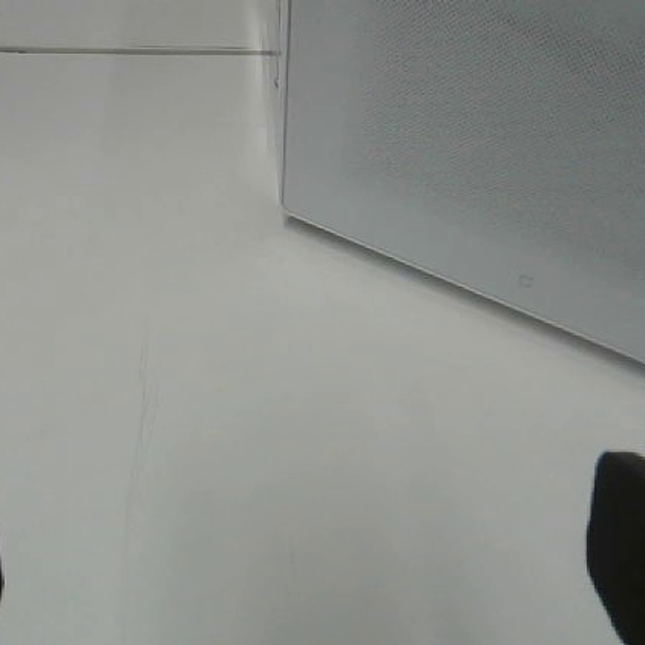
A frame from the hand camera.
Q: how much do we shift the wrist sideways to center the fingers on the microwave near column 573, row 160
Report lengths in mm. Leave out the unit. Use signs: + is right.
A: 134
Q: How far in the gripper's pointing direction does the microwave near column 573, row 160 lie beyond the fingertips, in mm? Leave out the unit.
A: 261
